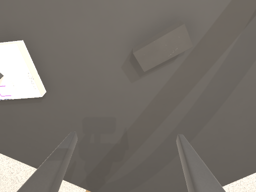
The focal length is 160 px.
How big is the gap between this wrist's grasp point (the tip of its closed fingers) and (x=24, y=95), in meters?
0.338

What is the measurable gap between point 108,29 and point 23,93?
23.8cm

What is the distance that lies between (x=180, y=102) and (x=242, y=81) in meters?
0.135

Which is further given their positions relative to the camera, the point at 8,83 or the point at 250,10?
the point at 8,83

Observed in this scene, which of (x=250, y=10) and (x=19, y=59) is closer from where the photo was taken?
(x=250, y=10)

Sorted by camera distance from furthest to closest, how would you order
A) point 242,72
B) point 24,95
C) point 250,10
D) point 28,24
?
point 24,95 → point 242,72 → point 28,24 → point 250,10

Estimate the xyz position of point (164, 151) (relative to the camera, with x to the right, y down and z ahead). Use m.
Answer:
(0.109, 0.166, 0.492)

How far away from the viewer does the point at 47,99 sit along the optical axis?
401 millimetres

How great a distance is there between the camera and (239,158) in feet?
1.632

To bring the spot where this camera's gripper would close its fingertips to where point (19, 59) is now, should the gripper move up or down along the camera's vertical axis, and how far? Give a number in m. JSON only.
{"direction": "up", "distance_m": 0.102}

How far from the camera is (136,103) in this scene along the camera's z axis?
0.398m

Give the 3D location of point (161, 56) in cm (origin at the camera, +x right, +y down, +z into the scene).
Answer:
(6.0, -7.2, 29.7)

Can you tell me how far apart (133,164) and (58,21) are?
0.455 m

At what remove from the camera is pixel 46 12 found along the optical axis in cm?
29.4

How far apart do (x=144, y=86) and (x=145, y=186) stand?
1.412ft

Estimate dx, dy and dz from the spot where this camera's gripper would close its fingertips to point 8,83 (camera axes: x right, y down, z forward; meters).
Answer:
(-0.256, -0.058, 0.227)

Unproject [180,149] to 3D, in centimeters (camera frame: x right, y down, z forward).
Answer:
(3.6, 3.7, 11.3)

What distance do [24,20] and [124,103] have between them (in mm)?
262

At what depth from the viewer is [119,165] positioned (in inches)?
21.32

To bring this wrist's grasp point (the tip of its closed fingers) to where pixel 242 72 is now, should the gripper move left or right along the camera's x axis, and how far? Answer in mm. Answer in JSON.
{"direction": "right", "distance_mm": 241}

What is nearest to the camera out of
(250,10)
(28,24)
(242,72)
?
(250,10)

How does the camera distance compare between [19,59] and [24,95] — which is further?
[24,95]

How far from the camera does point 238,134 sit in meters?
0.442

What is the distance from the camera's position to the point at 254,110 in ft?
1.299

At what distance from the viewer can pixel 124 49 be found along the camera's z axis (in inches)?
12.81

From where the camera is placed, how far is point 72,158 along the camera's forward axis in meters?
0.530

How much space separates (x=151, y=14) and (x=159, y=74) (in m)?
0.119
